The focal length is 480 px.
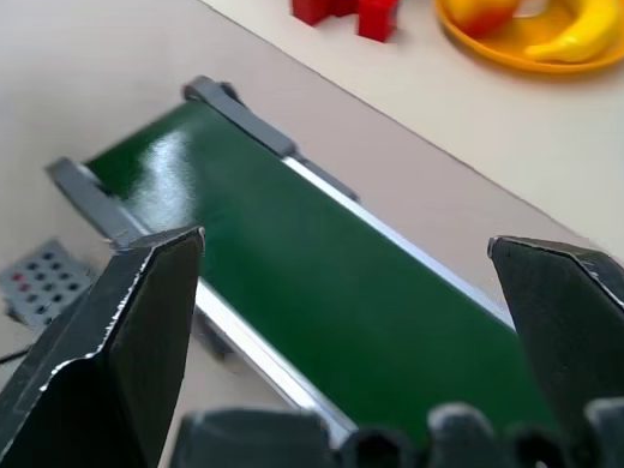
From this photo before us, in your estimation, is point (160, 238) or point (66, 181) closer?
point (160, 238)

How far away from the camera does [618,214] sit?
0.328 meters

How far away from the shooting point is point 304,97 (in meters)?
0.393

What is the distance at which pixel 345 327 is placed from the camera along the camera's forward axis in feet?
0.687

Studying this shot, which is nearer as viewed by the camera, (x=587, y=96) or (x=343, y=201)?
(x=343, y=201)

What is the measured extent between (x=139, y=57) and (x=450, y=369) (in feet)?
1.230

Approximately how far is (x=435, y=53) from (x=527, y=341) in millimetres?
388

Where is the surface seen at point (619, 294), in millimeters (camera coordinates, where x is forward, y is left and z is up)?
(67, -44, -9)

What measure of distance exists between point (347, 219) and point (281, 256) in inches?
1.55

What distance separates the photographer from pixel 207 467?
0.045 m

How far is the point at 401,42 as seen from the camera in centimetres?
43.2

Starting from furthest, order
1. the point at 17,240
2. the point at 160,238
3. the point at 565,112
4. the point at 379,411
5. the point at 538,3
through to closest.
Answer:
the point at 538,3, the point at 565,112, the point at 17,240, the point at 379,411, the point at 160,238

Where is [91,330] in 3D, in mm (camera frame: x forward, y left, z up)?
(61, 28, -12)

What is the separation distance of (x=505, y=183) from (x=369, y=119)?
0.381 feet

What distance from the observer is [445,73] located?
409 millimetres

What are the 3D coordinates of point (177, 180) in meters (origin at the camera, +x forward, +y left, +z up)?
(0.257, 0.073, 0.029)

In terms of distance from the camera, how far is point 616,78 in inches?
15.84

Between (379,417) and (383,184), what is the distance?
0.627 feet

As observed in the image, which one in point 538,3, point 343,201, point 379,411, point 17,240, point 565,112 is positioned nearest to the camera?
point 379,411

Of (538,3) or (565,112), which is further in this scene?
(538,3)

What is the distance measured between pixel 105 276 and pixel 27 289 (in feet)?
0.740

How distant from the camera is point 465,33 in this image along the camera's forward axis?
415mm

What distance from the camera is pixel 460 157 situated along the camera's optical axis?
0.355 meters
